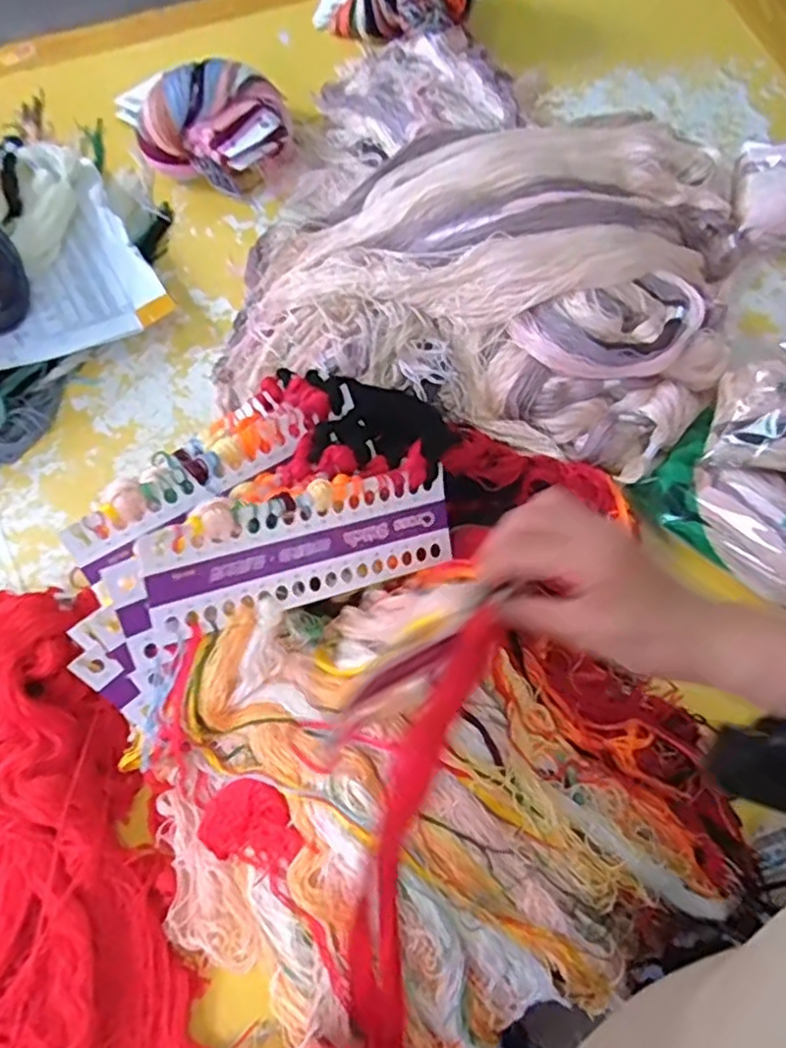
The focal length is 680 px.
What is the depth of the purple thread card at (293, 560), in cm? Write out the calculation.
Opposite edges: (143, 583), (445, 498)
Actual size ≈ 23.8 cm
Size in pixels = √((445 - 143)² + (583 - 498)²) = 314 px
Distance = focal length · actual size / size in pixels = 680 · 23.8 / 314 = 51.5 cm
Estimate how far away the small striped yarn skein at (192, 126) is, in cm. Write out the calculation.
Opposite edges: (118, 117), (289, 117)
Actual size ≈ 20.6 cm
Size in pixels = 289 - 118 = 171 px
Distance = focal length · actual size / size in pixels = 680 · 20.6 / 171 = 81.9 cm
